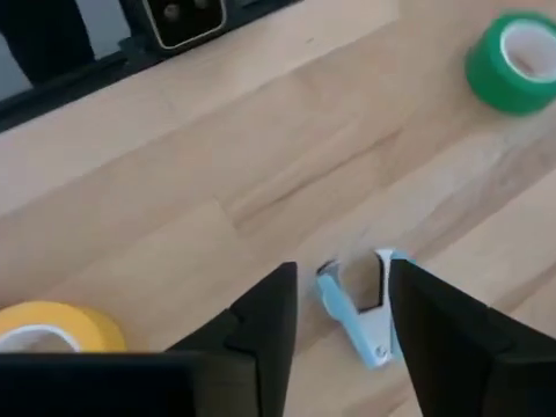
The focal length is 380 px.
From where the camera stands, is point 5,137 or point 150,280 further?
point 5,137

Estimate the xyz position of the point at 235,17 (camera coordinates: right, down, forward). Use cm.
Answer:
(-2.8, -12.6, 25.0)

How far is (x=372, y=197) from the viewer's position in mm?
214

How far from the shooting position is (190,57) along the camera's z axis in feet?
0.783

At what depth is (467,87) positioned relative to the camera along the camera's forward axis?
24.1cm

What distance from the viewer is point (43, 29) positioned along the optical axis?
239 mm

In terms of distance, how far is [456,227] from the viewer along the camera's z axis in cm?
21.0

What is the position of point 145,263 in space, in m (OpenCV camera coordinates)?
(-0.068, 0.028, 0.197)

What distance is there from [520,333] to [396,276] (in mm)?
36

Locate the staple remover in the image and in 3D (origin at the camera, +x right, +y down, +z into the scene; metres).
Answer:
(364, 315), at (0.042, 0.052, 0.179)

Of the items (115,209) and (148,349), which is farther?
(115,209)

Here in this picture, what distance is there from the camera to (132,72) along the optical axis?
0.762 ft

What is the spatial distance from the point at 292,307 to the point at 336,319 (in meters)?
0.113

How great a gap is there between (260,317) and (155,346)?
0.444 feet

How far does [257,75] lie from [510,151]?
0.168 m

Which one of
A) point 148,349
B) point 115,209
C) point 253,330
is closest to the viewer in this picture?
point 253,330

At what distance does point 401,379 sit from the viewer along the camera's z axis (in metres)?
0.183

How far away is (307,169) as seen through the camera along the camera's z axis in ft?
0.714
